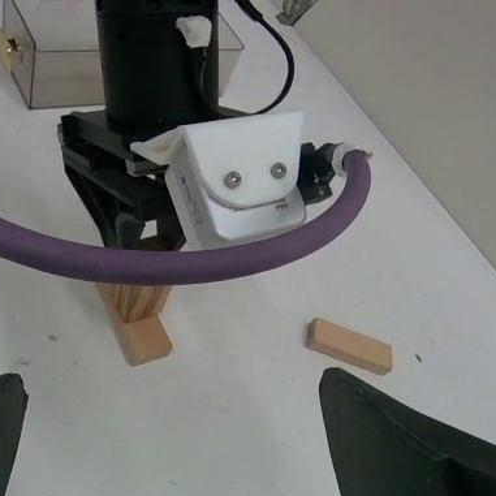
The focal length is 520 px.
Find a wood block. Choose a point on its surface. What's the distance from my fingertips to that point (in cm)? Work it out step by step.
Where the fingertips would meet: at (171, 382), depth ~ 14.9 cm
Wood block: at (327, 339), depth ~ 42.4 cm
Ahead = object depth - fingertip depth = 42.4 - 14.9 = 27.5 cm
Right of the fingertips ~ 11.8 cm
Down from the fingertips ~ 0.0 cm
Straight-line distance = sqrt(ahead**2 + right**2 + down**2) = sqrt(27.5**2 + 11.8**2 + 0.0**2) = 29.9 cm
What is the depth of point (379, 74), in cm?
61.3
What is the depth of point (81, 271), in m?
0.11
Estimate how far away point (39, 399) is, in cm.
33.8
